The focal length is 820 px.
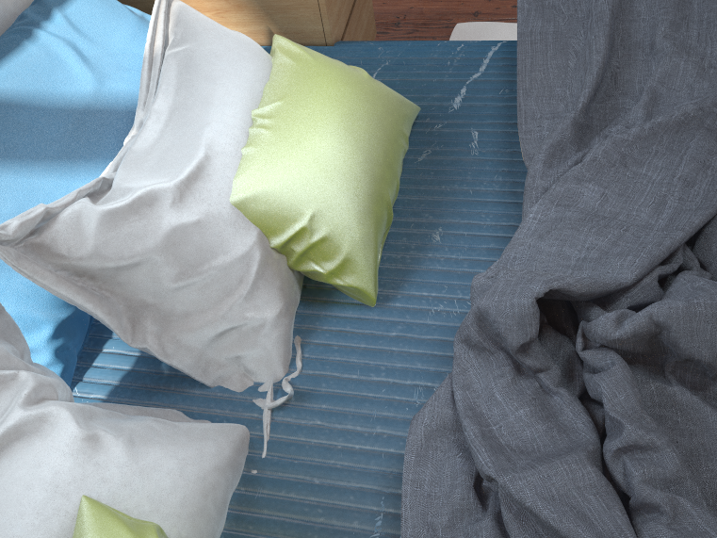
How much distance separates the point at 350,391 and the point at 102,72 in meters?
0.78

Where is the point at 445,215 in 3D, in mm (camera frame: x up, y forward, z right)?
(94, 1451, 151)

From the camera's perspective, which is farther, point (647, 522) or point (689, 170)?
point (689, 170)

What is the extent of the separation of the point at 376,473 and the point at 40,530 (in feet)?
1.41

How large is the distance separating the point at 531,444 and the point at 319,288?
0.47m

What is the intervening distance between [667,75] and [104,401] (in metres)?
1.06

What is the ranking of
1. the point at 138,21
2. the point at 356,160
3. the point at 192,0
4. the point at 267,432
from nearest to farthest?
the point at 267,432, the point at 356,160, the point at 138,21, the point at 192,0

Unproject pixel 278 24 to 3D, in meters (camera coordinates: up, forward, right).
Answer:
(0.55, 1.81, -0.18)

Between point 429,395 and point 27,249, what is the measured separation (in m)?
0.60

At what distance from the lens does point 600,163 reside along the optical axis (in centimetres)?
128

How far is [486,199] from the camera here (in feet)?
4.80

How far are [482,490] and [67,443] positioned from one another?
0.50 metres

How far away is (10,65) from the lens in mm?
1438

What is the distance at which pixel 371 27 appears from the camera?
2.22m

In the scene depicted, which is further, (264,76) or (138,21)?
(138,21)

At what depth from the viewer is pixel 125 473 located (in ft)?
3.44

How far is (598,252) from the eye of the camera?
115 cm

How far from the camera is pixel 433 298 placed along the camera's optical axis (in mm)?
1344

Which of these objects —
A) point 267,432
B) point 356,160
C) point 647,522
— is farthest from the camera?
point 356,160

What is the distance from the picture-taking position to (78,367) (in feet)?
4.42

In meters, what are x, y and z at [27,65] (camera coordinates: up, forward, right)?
(0.37, 1.46, -0.61)

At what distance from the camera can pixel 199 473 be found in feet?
3.68

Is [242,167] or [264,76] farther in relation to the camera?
[264,76]
